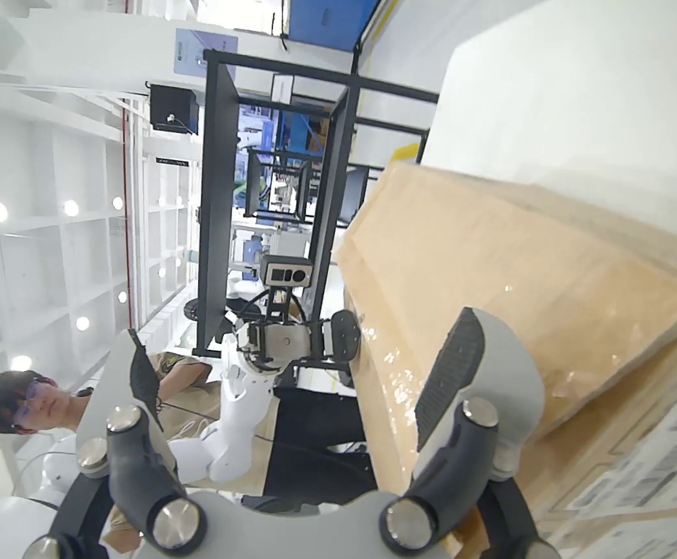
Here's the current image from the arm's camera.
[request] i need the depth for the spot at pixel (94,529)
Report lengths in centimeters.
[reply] ~6.0 cm
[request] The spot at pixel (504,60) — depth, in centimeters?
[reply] ~44.1 cm
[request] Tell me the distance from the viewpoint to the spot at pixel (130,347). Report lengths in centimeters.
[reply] ~9.1 cm
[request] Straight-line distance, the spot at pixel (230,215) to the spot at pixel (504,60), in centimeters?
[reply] ~86.6 cm
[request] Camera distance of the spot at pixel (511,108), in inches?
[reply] ~16.6 in
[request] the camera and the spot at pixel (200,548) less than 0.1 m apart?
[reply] yep
